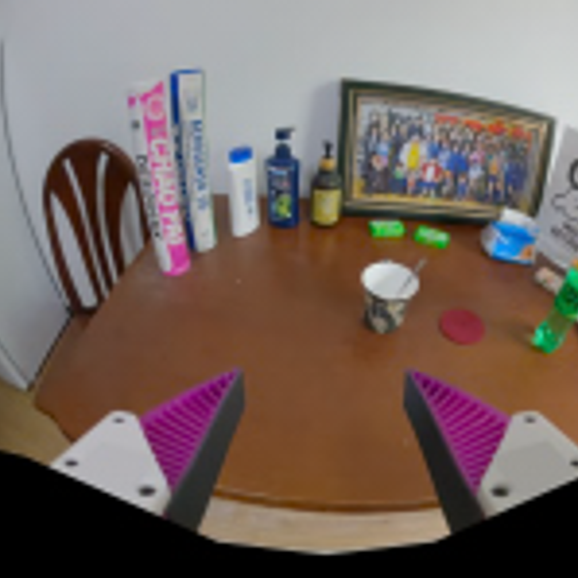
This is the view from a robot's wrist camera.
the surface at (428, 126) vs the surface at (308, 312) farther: the surface at (428, 126)
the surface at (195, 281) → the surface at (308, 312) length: 245 mm
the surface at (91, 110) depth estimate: 828 mm
